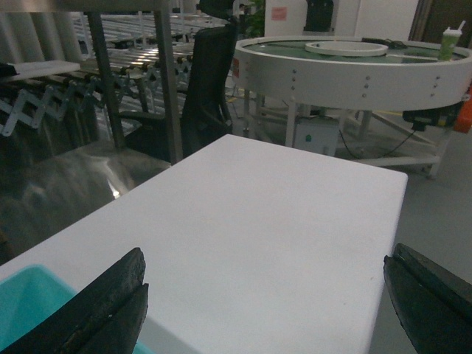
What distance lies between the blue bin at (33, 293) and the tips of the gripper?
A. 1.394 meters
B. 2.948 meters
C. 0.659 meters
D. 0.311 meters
D

